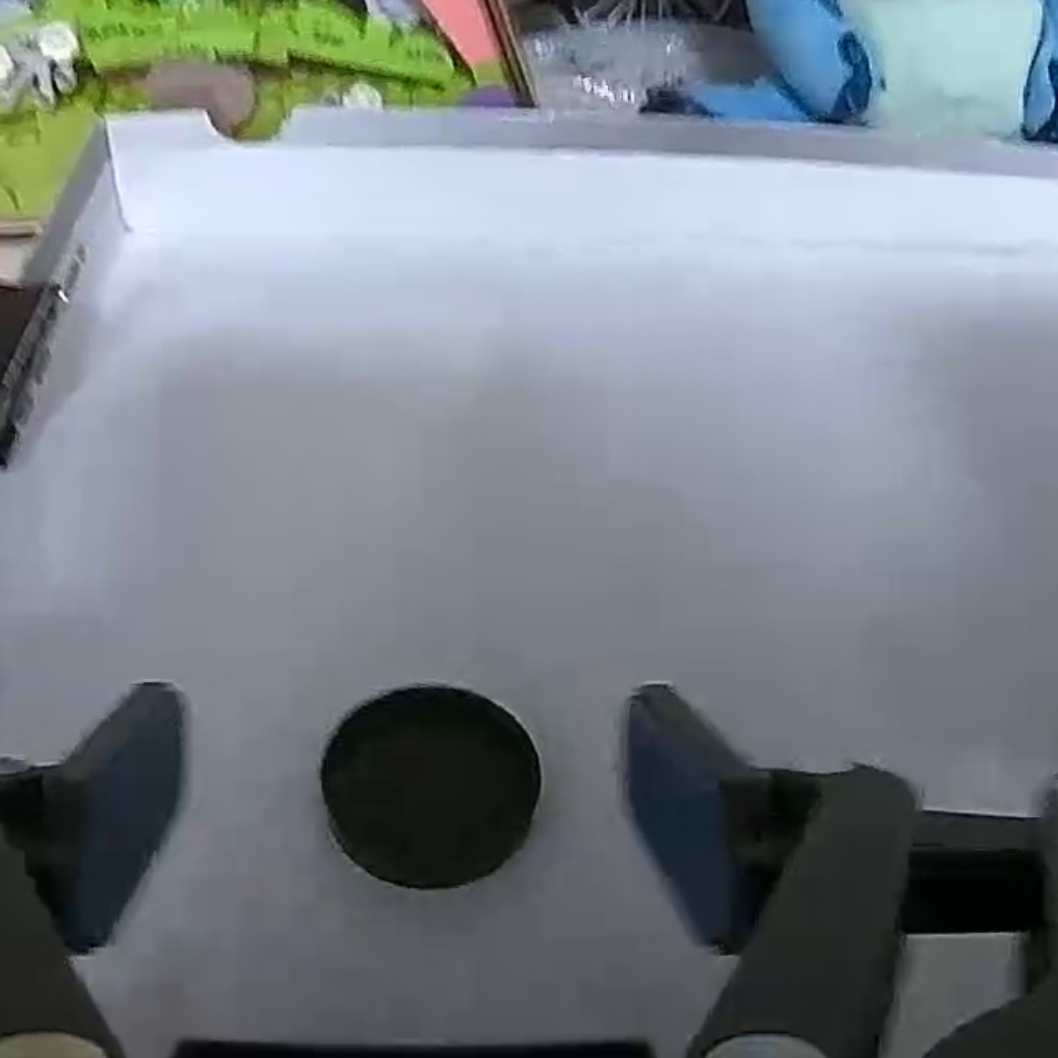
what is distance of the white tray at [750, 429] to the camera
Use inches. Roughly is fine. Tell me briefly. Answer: That's 10 in.
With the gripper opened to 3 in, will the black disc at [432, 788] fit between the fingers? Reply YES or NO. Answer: YES.
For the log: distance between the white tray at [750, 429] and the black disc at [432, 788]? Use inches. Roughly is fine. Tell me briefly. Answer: My estimate is 4 in.
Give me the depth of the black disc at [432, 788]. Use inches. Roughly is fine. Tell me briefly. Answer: About 7 in from the camera.
